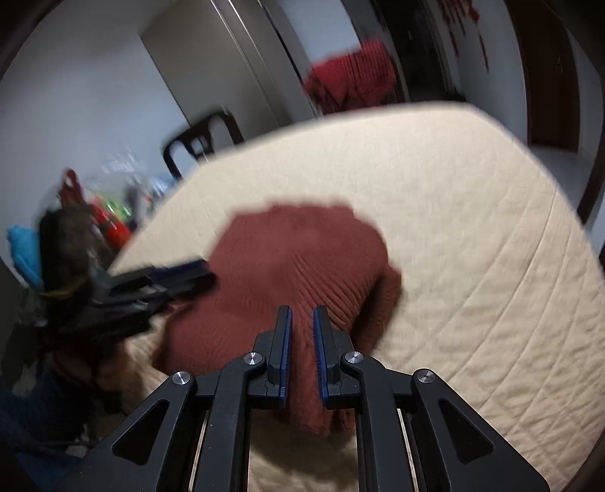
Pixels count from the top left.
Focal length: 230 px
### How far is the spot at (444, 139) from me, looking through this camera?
Approx. 283 mm.

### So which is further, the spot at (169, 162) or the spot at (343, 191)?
The spot at (169, 162).

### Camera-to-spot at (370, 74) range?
Approx. 749 mm.

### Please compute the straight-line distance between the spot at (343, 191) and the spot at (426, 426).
Approx. 269 mm.

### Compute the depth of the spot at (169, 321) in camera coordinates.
Approx. 171 mm.

